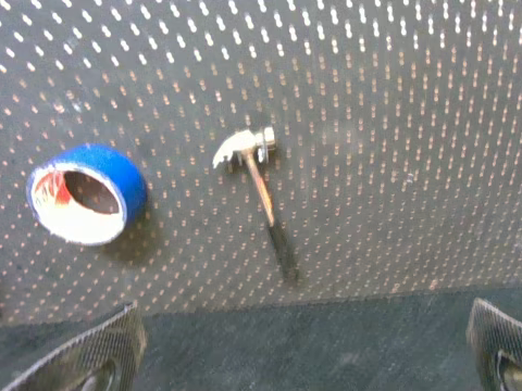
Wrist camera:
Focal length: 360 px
- In the real world, how wide is the tape roll @ (x=85, y=188) in mm? No need to be exact.
- Something like 104 millimetres.
- Depth of the hammer @ (x=247, y=144) from the viewer in mm? No need to be exact.
- It's about 357 millimetres away.
